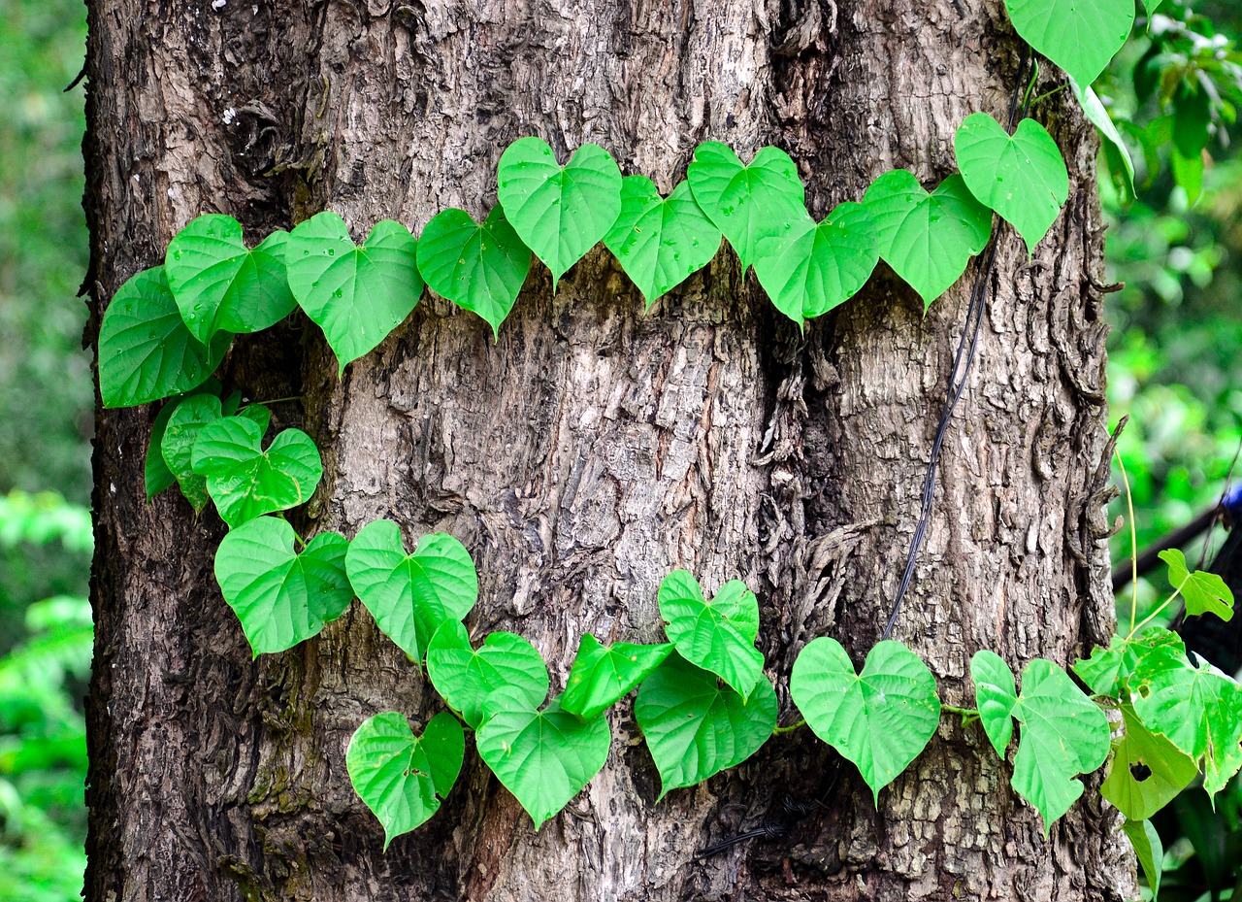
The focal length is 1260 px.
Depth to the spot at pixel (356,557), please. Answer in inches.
29.8 in or so.
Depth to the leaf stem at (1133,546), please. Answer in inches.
33.6 in or so.
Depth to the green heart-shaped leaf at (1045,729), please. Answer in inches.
29.8 in or so.
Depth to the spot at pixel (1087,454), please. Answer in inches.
32.2 in or so.
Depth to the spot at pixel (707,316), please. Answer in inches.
31.6 in or so.
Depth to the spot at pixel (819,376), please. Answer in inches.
32.2 in or so.
